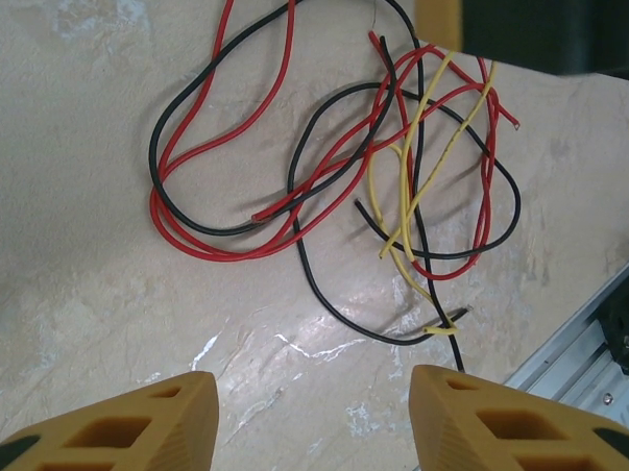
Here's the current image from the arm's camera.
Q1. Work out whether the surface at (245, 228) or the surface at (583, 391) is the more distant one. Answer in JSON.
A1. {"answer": "surface at (583, 391)"}

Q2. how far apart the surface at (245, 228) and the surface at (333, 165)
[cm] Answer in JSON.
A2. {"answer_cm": 6.2}

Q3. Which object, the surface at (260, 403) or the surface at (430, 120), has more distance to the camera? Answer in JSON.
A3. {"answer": "surface at (430, 120)"}

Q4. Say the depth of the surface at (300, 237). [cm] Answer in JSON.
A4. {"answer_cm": 22.0}

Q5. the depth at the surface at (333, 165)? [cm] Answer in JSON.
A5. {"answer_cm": 22.8}

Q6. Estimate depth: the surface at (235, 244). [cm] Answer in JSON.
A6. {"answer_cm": 20.8}

